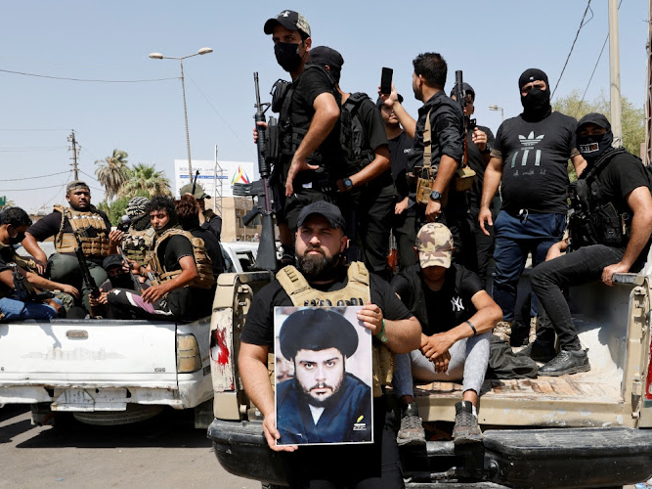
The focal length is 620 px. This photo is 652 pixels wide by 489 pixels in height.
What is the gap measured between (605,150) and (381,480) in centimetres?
259

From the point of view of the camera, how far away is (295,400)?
95.8 inches

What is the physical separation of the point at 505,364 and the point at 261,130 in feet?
7.33

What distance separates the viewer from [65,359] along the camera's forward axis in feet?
16.9

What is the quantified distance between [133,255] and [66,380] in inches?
49.9

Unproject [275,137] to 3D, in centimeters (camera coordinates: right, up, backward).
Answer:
(-34, 72, -421)

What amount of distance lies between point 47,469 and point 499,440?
12.7 feet

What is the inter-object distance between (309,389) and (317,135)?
72.8 inches

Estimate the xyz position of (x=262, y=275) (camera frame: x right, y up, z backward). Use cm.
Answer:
(-40, -19, -392)

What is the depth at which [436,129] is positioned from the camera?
444 cm

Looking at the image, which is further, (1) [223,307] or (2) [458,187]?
(2) [458,187]

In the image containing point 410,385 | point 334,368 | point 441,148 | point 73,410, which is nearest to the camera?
point 334,368

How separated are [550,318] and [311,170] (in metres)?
1.78

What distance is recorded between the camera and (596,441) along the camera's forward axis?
2823mm

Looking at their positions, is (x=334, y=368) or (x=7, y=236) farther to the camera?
(x=7, y=236)

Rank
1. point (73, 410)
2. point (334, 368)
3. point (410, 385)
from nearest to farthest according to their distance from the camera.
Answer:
point (334, 368), point (410, 385), point (73, 410)

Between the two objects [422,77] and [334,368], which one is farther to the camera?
[422,77]

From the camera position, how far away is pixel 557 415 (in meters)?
3.08

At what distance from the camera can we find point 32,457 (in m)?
5.38

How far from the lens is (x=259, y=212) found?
172 inches

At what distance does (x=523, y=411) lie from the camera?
3.11 m

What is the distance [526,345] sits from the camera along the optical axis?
185 inches

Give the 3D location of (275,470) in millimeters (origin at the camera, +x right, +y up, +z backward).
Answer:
(-232, -1032, -2848)
